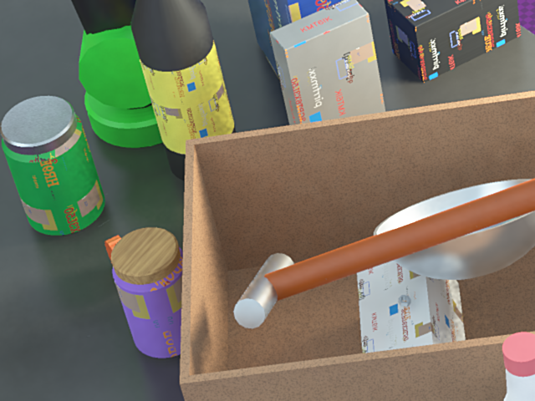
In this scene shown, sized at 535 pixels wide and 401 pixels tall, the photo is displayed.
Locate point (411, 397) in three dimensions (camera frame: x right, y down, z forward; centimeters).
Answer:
(11.8, 16.1, 158.6)

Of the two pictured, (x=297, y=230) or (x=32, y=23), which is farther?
(x=32, y=23)

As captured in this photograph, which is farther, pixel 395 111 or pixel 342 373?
pixel 395 111

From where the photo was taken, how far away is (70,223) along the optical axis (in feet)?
6.439

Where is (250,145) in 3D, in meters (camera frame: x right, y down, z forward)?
(-0.016, -0.050, 1.786)

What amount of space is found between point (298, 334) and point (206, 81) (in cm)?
28.0

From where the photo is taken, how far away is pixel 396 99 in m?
2.044

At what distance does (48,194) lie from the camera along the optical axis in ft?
6.342

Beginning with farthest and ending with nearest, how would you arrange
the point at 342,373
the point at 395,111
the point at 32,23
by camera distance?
1. the point at 32,23
2. the point at 395,111
3. the point at 342,373

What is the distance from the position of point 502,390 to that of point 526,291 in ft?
0.794

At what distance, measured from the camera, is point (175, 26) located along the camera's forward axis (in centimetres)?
187.2

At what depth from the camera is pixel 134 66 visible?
1.992 metres

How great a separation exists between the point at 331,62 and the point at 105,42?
0.251m

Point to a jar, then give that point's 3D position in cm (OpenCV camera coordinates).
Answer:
[52,165], at (-21.2, -3.4, 190.9)

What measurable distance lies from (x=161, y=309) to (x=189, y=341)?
7.03 inches

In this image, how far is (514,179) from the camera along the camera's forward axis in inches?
71.63

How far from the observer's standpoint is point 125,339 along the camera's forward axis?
185.7 centimetres

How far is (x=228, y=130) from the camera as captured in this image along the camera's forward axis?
77.97 inches
